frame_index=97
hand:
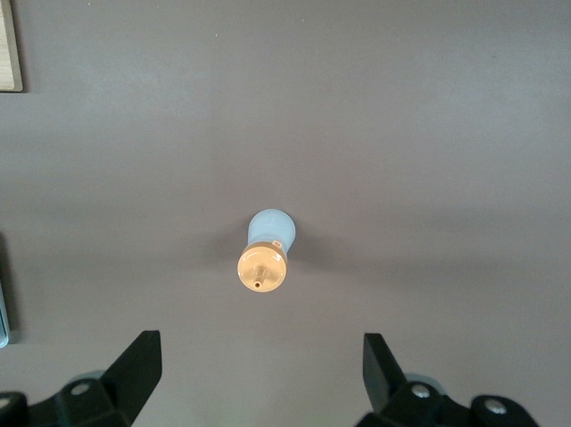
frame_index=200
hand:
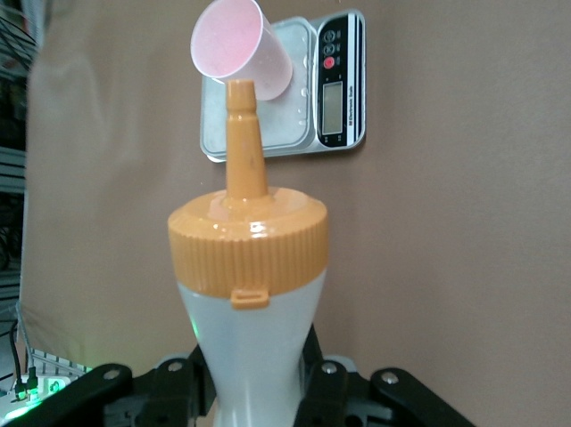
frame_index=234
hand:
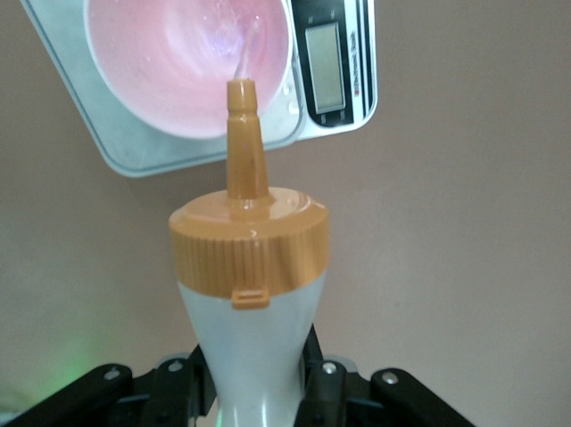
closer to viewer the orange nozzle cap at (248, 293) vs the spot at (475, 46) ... orange nozzle cap at (248, 293)
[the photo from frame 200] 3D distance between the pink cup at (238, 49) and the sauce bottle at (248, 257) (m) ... 0.264
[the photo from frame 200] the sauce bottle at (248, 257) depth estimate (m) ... 0.092
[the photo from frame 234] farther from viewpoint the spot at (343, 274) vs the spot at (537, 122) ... spot at (343, 274)
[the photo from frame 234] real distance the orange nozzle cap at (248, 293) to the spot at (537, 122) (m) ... 0.308
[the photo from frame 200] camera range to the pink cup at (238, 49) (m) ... 0.301
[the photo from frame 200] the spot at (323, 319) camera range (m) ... 0.375
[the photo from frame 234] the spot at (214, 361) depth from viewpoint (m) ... 0.117
